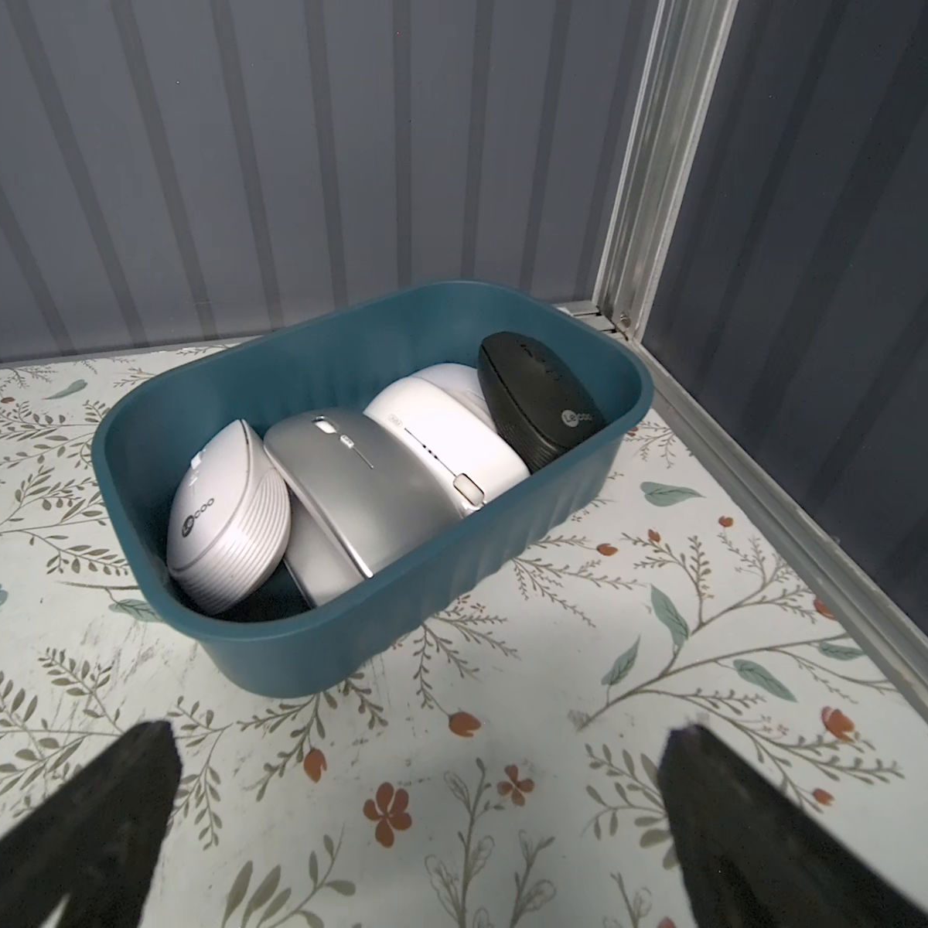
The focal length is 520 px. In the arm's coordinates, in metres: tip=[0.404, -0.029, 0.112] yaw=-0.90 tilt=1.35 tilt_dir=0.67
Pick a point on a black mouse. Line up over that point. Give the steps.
Black mouse: pixel (547, 417)
Going straight down, the gripper lands at: (426, 910)
Offset right in the image ~ 0.060 m
Offset up in the image ~ 0.173 m
Image right, in the arm's axes = (cos(yaw), sin(yaw)) = (cos(-0.90), sin(-0.90)) = (0.622, -0.783)
Image up, in the arm's axes = (-sin(yaw), cos(yaw)) = (0.783, 0.622)
Move = offset right * image right + offset up * image up = 0.060 * (0.622, -0.783) + 0.173 * (0.783, 0.622) = (0.173, 0.061) m
New position = tip + move = (0.404, -0.029) + (0.173, 0.061) = (0.577, 0.032) m
Distance to move = sqrt(0.173**2 + 0.061**2) = 0.183 m
Already lined up (within 0.02 m)? 0.183 >= 0.02, so no
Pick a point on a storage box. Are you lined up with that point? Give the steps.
Storage box: pixel (336, 359)
Going straight down, the gripper lands at: (426, 910)
Offset right in the image ~ -0.055 m
Offset up in the image ~ 0.230 m
Image right, in the arm's axes = (cos(yaw), sin(yaw)) = (cos(-0.90), sin(-0.90)) = (0.622, -0.783)
Image up, in the arm's axes = (-sin(yaw), cos(yaw)) = (0.783, 0.622)
Move = offset right * image right + offset up * image up = -0.055 * (0.622, -0.783) + 0.230 * (0.783, 0.622) = (0.146, 0.186) m
New position = tip + move = (0.404, -0.029) + (0.146, 0.186) = (0.550, 0.157) m
Distance to move = sqrt(0.146**2 + 0.186**2) = 0.236 m
Lined up (within 0.02 m)? 0.236 >= 0.02, so no
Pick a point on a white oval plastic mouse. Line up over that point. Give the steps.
White oval plastic mouse: pixel (233, 513)
Going straight down, the gripper lands at: (426, 910)
Offset right in the image ~ -0.079 m
Offset up in the image ~ 0.108 m
Image right, in the arm's axes = (cos(yaw), sin(yaw)) = (cos(-0.90), sin(-0.90)) = (0.622, -0.783)
Image up, in the arm's axes = (-sin(yaw), cos(yaw)) = (0.783, 0.622)
Move = offset right * image right + offset up * image up = -0.079 * (0.622, -0.783) + 0.108 * (0.783, 0.622) = (0.035, 0.129) m
New position = tip + move = (0.404, -0.029) + (0.035, 0.129) = (0.439, 0.100) m
Distance to move = sqrt(0.035**2 + 0.129**2) = 0.134 m
Already lined up (within 0.02 m)? 0.134 >= 0.02, so no
